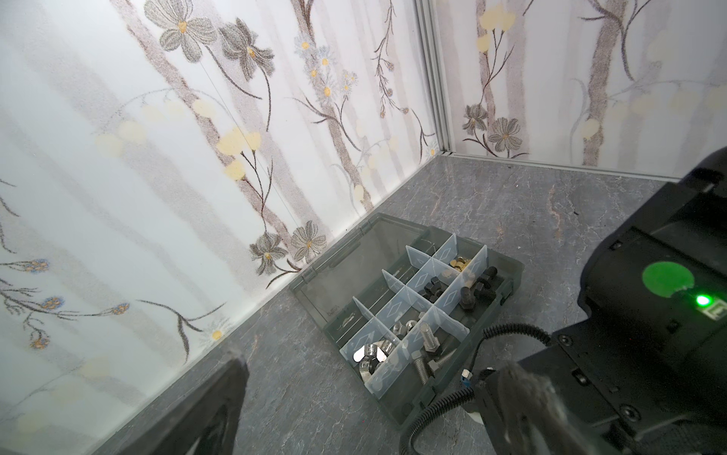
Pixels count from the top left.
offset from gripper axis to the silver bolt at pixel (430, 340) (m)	right 0.09; down 0.23
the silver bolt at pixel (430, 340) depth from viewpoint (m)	0.38
